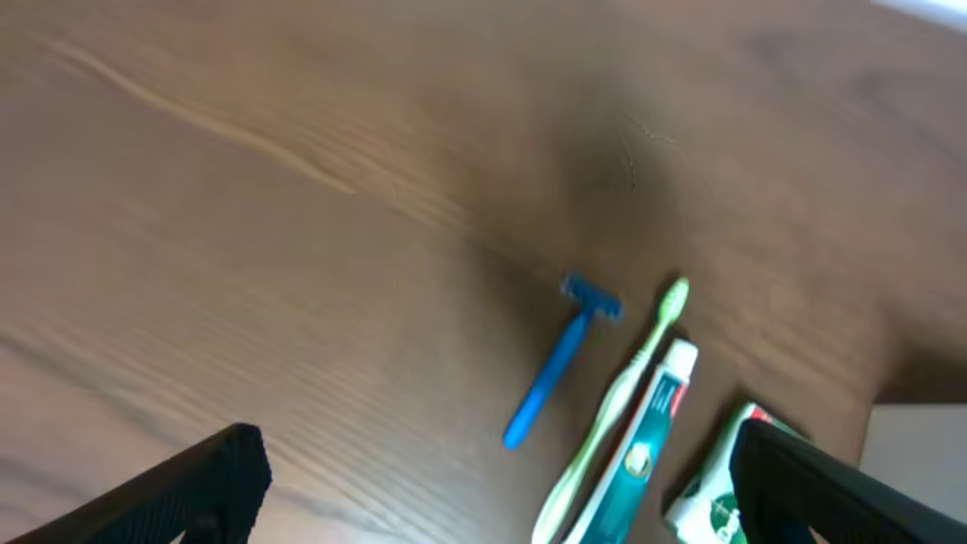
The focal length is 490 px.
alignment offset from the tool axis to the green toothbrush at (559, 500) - Right by 0.04 meters and down by 0.18 meters.
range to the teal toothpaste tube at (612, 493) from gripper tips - 0.22 meters.
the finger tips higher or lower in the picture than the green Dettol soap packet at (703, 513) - Higher.
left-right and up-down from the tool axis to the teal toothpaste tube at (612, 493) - Right by 0.07 meters and down by 0.17 meters.
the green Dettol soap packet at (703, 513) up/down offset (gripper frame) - Down by 0.17 meters.
